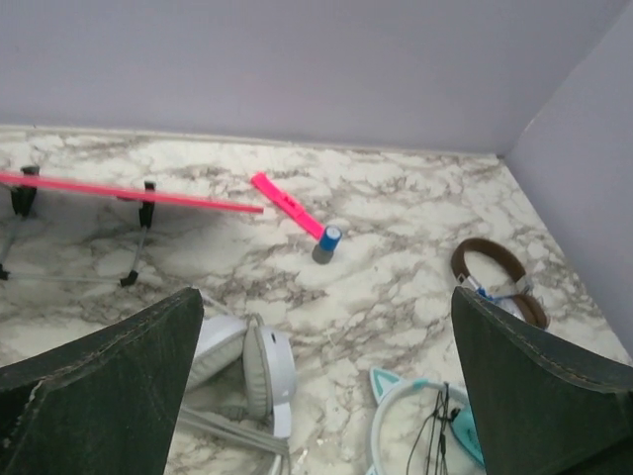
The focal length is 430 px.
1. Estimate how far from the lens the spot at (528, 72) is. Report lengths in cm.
roughly 84.9 cm
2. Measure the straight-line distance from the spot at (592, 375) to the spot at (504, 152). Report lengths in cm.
roughly 109.6 cm
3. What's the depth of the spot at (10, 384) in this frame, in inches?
roughly 2.8 in
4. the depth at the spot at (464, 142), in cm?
roughly 97.9 cm
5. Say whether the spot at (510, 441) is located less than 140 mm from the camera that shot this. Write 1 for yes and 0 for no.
1
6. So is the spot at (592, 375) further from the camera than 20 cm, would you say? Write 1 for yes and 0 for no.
0
